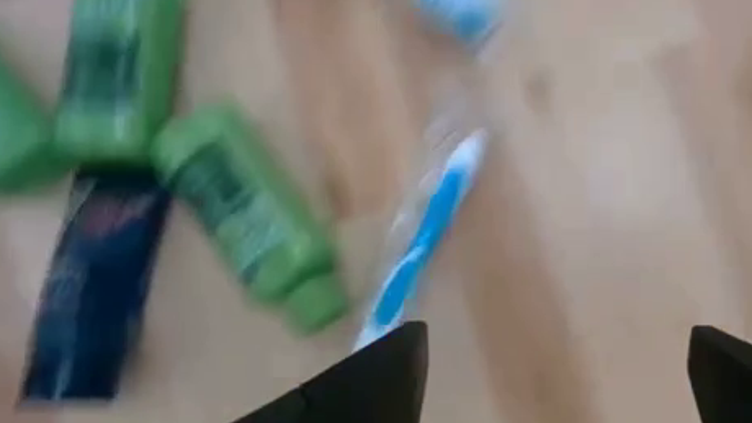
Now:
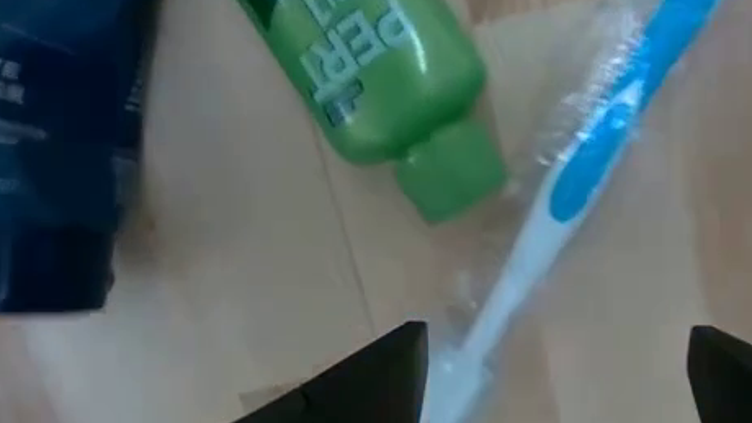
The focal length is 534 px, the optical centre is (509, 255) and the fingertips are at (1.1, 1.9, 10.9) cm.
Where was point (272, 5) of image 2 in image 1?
[217, 225]
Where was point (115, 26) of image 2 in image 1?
[135, 249]
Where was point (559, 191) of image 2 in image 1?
[376, 313]
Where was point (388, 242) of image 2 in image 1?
[289, 352]
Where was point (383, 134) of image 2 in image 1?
[276, 286]
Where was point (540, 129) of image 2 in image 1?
[370, 284]
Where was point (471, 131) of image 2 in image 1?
[323, 281]
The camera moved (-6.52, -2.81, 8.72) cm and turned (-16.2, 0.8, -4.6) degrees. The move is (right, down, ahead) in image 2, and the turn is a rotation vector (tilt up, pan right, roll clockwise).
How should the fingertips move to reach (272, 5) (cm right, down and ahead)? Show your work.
Match in image 1: (217, 225)
Lens distortion: small
Corrected for the turn = (217, 225) rotated by (16.2, -0.8, 4.6) degrees = (198, 40)
Parallax in x = 198 - 272 = -74 px
Pixels from centre = 198 - 509 = -311 px
Depth = (focal length * move right - pixels from centre * move ahead) / parallax = (534 * (-6.52) - (-311) * 8.72) / (-74) = (-3481.68 - (-2711.92)) / (-74) = -769.76 / (-74) = 10.4 cm
Right of the camera = (x - centre x) * depth / focal length = (272 - 509) * 10.4 / 534 = -4.6 cm
Down from the camera = (y - centre y) * depth / focal length = (5 - 255) * 10.4 / 534 = -4.9 cm
From the fingertips = (right, down, depth) - fingertips = (-4.6, -4.9, 10.4) - (1.1, 1.9, 10.9) = (-5.7, -6.8, -0.5) cm
Would closing now pinch that exact spot? no
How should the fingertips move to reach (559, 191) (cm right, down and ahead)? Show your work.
Match in image 1: (376, 313)
Lens distortion: small
Corrected for the turn = (376, 313) rotated by (16.2, -0.8, 4.6) degrees = (368, 149)
Parallax in x = 368 - 559 = -191 px
Pixels from centre = 368 - 509 = -141 px
Depth = (focal length * move right - pixels from centre * move ahead) / parallax = (534 * (-6.52) - (-141) * 8.72) / (-191) = (-3481.68 - (-1229.52)) / (-191) = -2252.16 / (-191) = 11.8 cm
Right of the camera = (x - centre x) * depth / focal length = (559 - 509) * 11.8 / 534 = 1.1 cm
Down from the camera = (y - centre y) * depth / focal length = (191 - 255) * 11.8 / 534 = -1.4 cm
From the fingertips = (right, down, depth) - fingertips = (1.1, -1.4, 11.8) - (1.1, 1.9, 10.9) = (0.0, -3.3, 0.9) cm
Would closing now pinch that exact spot? no
